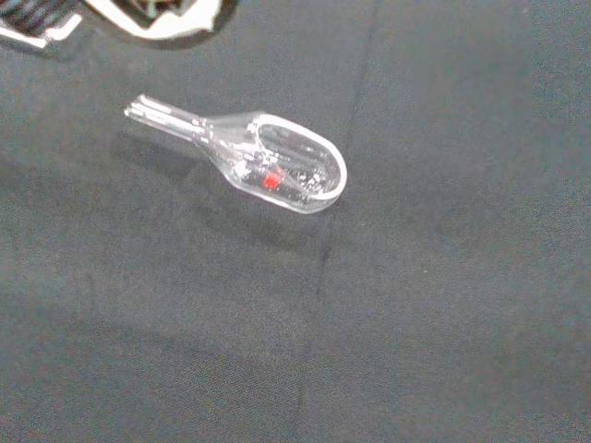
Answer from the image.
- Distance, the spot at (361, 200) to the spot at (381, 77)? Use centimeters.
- Approximately 9.2 centimeters.
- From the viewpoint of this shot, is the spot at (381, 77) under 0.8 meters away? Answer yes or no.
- yes
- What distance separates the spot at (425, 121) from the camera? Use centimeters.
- The spot at (425, 121) sits about 31.4 centimeters away.
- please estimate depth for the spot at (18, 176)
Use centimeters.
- 24.9 centimeters or so.
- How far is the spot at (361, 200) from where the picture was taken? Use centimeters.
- Estimated at 27.5 centimeters.
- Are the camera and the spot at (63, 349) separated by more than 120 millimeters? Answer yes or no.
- yes
